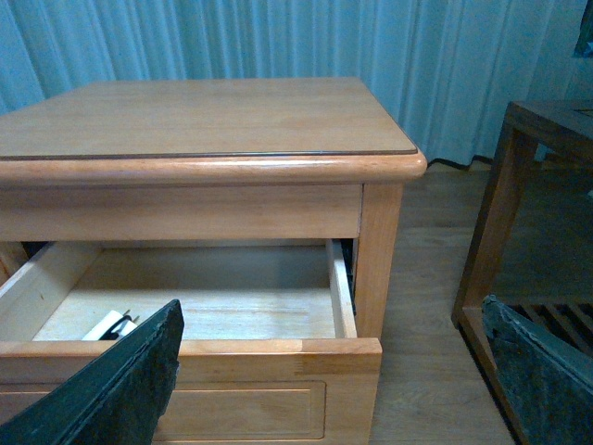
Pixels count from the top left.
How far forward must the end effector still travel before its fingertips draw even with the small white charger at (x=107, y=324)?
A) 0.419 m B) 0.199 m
B)
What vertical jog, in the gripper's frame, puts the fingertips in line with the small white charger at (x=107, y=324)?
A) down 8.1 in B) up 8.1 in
A)
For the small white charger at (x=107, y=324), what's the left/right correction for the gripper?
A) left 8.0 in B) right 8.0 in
A)
